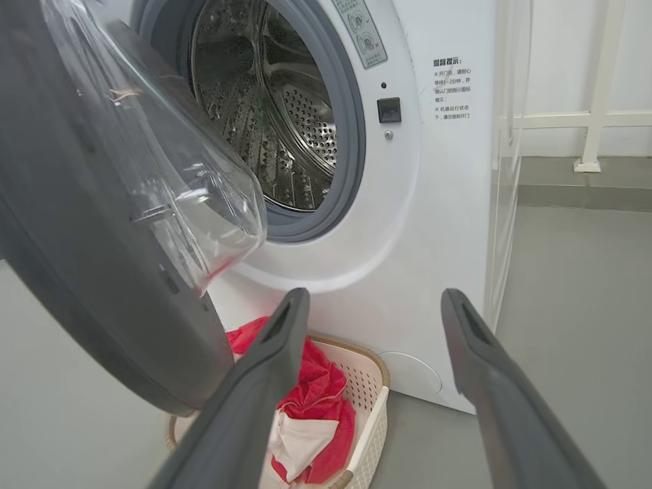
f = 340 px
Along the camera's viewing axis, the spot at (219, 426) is 6.2 cm out.
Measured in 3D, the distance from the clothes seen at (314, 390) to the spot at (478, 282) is 29.1 cm.
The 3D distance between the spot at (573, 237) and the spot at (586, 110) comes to 43.8 cm.
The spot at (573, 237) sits 87.1 cm from the camera.
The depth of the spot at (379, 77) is 32.7 cm.
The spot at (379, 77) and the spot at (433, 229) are 16.0 cm apart.
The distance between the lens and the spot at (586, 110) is 98.4 cm.
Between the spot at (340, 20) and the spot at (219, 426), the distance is 35.3 cm.
